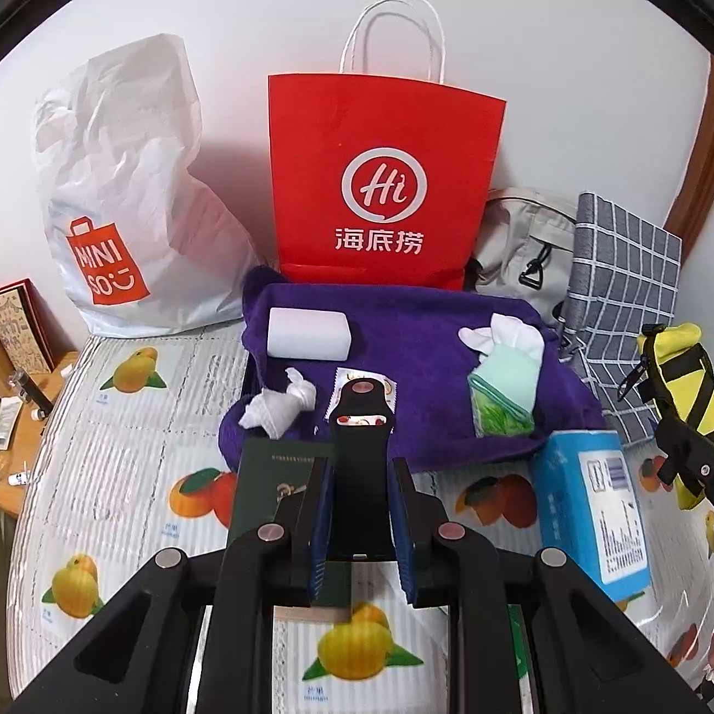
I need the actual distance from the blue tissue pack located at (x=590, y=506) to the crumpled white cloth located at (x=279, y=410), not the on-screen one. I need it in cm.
approximately 26.2 centimetres
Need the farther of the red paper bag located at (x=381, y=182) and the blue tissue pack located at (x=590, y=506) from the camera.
the red paper bag
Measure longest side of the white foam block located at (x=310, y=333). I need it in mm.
approximately 81 millimetres
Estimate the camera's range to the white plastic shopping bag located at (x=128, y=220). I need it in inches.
approximately 8.4 inches
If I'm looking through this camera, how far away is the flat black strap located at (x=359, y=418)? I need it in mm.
approximately 135 millimetres
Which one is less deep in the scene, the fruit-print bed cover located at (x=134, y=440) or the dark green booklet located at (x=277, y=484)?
the dark green booklet
